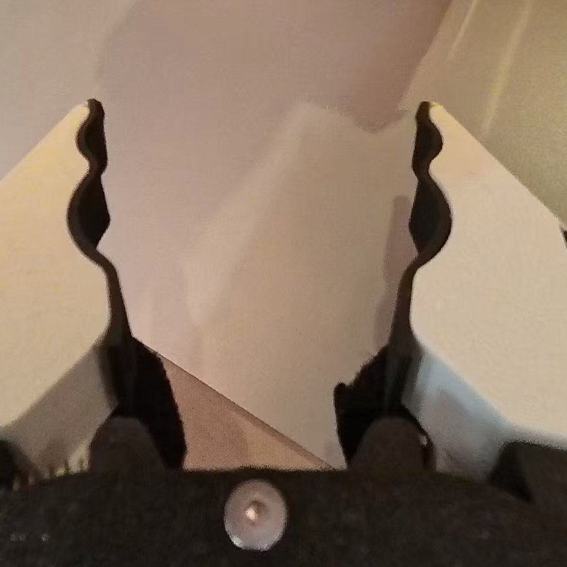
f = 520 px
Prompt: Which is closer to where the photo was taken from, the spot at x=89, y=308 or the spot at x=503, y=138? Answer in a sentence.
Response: Between the spot at x=89, y=308 and the spot at x=503, y=138, the lens is nearest to the spot at x=89, y=308.

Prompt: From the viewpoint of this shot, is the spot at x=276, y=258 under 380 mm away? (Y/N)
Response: Y

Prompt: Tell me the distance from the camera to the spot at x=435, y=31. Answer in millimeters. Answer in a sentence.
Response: The spot at x=435, y=31 sits 191 mm from the camera.

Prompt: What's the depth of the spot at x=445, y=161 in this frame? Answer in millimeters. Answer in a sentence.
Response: The estimated depth of the spot at x=445, y=161 from the camera is 103 mm.

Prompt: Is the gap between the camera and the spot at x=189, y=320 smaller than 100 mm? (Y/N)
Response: N

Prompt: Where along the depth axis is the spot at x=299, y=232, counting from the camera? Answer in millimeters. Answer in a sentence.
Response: The spot at x=299, y=232 has a depth from the camera of 208 mm.

